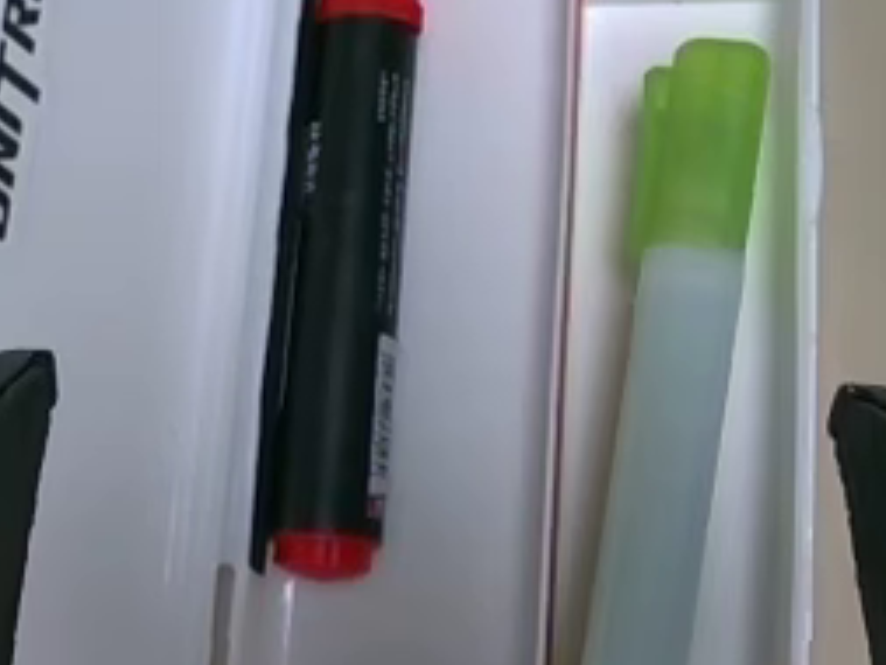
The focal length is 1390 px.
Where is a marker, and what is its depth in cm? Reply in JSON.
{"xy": [337, 404], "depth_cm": 21.5}
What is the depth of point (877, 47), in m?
0.23
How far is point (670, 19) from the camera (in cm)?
23.2
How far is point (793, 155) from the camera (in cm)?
22.3
